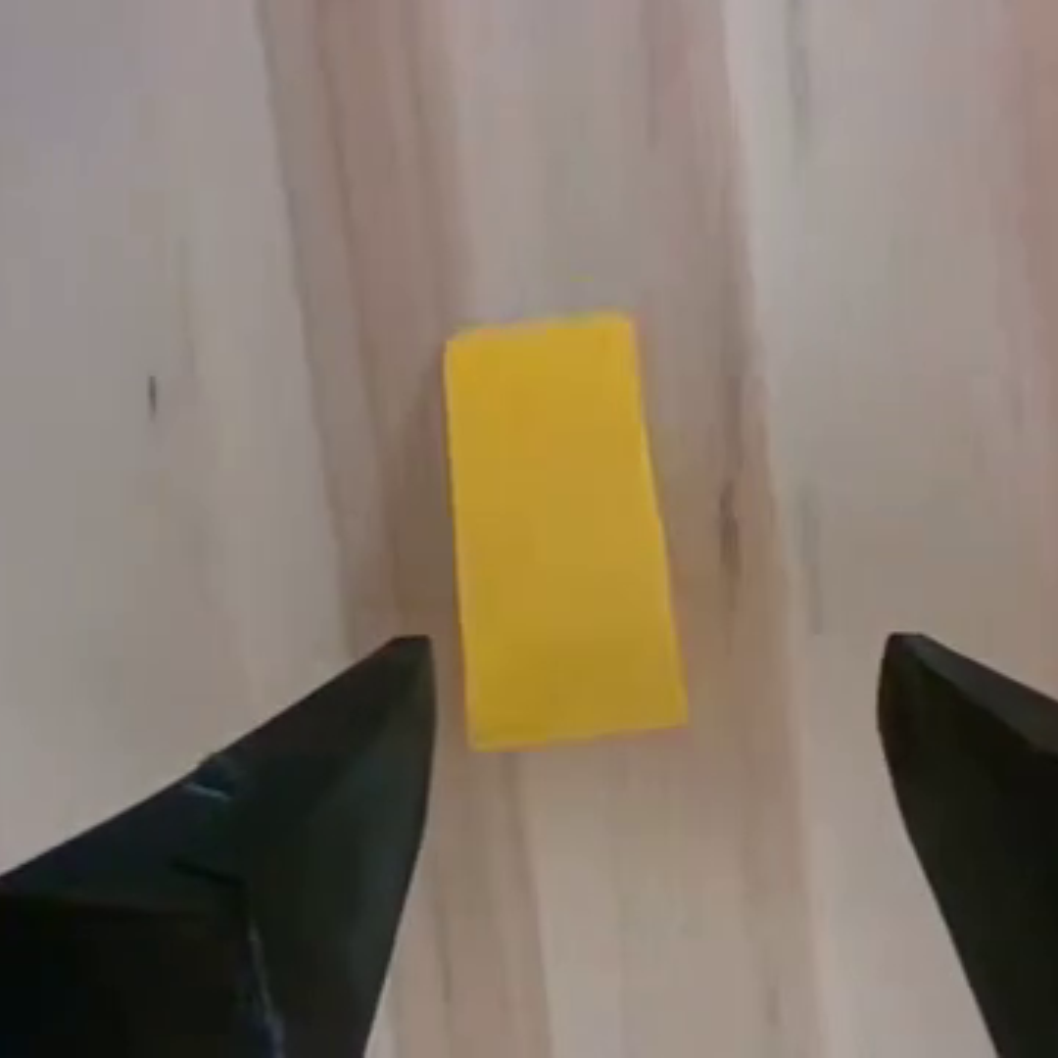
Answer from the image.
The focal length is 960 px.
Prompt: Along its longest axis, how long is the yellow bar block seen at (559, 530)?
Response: ~6.4 cm

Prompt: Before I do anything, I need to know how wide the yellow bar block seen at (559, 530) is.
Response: ~3.0 cm

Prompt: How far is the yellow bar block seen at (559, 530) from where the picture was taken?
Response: ~13.6 cm

